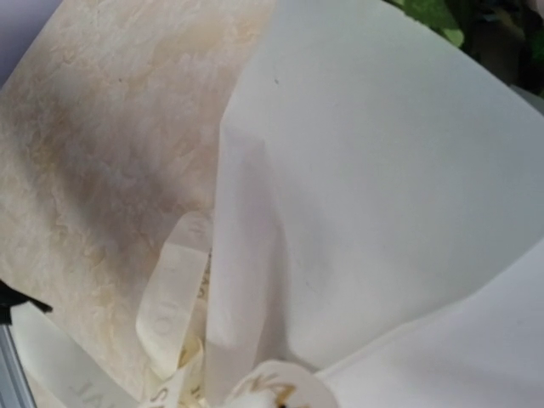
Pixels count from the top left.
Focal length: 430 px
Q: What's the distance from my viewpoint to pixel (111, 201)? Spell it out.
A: Three hundred fifty millimetres
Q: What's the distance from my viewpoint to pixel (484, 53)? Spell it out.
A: Two hundred twenty-one millimetres
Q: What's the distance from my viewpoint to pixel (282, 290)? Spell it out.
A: Two hundred thirteen millimetres
